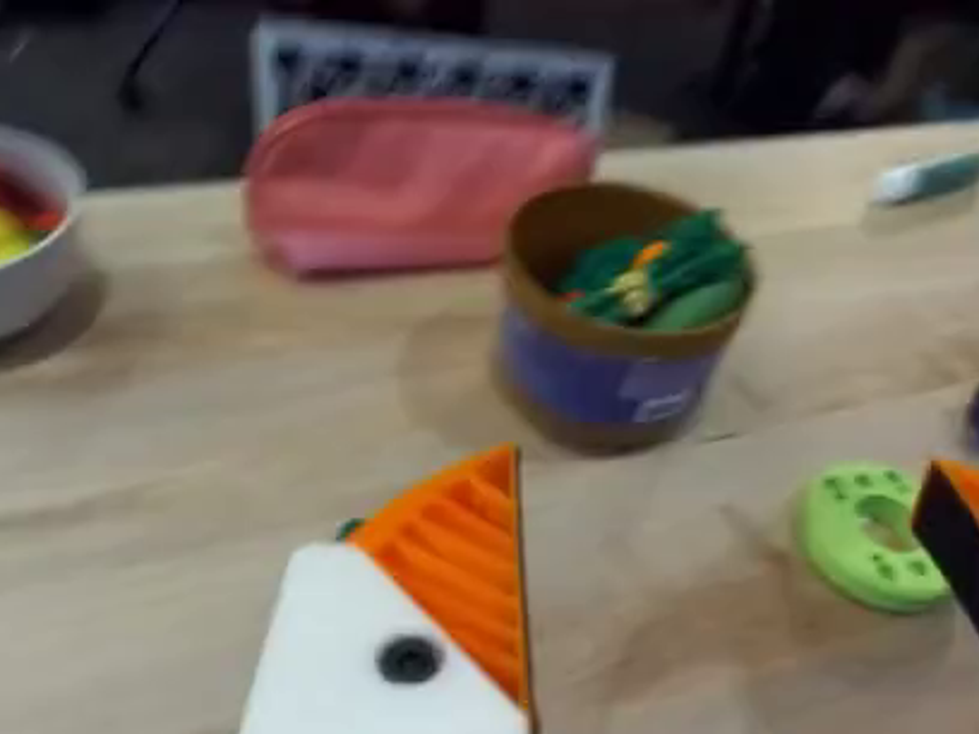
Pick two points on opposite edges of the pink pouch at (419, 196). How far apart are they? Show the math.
Actual size ≈ 10.5 cm
Edges: (419, 99), (419, 267)
Apparent size = 267 − 99 = 168 px
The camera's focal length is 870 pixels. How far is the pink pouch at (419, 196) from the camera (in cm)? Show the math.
Distance from the camera = focal length × actual size ÷ apparent size = 870 × 10.5 ÷ 168 = 54.4 cm
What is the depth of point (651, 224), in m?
0.52
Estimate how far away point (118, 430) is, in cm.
46.2
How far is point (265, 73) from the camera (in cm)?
152.8
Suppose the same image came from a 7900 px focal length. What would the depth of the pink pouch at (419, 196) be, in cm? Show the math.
Distance from the camera = focal length × actual size ÷ apparent size = 7900 × 10.5 ÷ 168 = 493.8 cm
